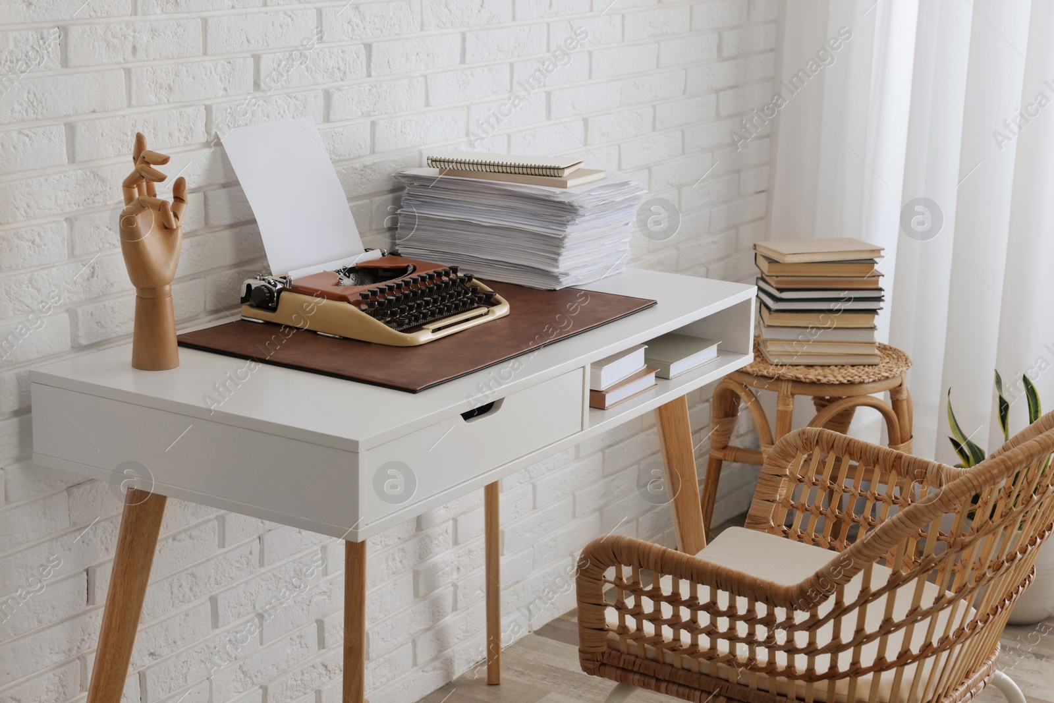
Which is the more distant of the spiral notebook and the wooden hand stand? The spiral notebook
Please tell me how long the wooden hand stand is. 28 cm
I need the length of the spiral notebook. 21 cm
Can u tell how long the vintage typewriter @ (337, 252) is 38 cm
